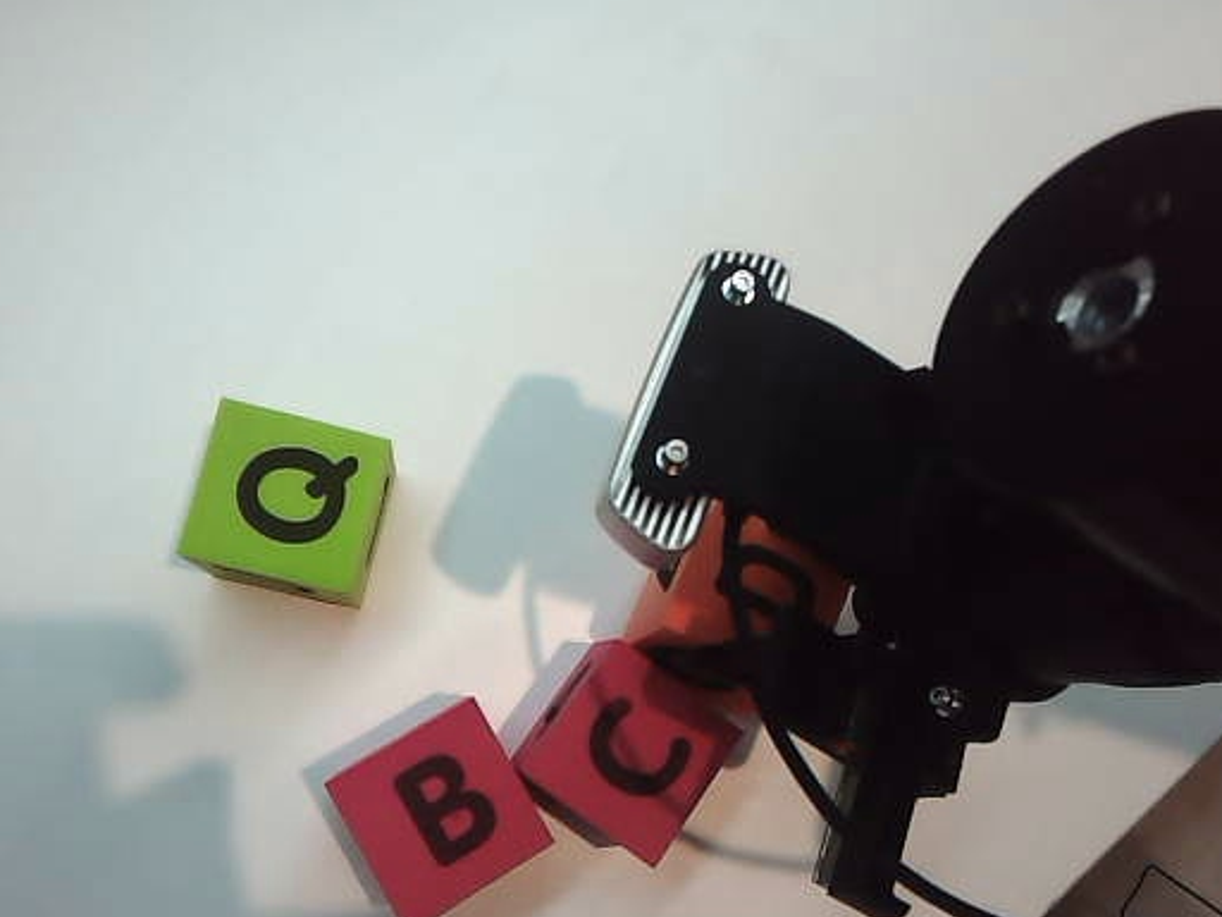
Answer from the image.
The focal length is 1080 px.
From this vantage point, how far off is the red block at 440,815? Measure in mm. Approximately 320mm.
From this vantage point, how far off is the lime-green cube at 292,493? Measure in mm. Approximately 326mm.
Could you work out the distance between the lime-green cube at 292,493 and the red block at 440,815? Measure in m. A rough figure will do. Approximately 0.11m.
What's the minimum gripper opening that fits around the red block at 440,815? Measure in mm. Approximately 48mm.
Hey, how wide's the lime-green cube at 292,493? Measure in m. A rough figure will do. Approximately 0.05m.
